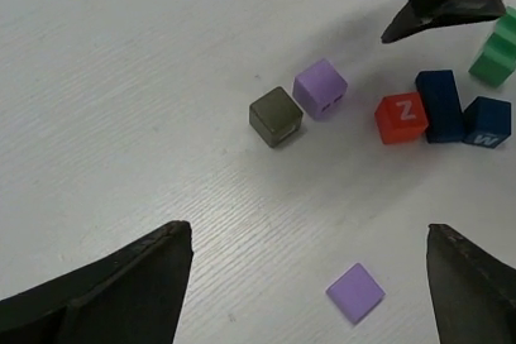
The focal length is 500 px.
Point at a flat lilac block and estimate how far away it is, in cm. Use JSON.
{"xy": [354, 291], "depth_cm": 34.8}
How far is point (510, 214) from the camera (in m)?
0.398
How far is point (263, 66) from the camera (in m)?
0.406
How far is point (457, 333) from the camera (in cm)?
11.1
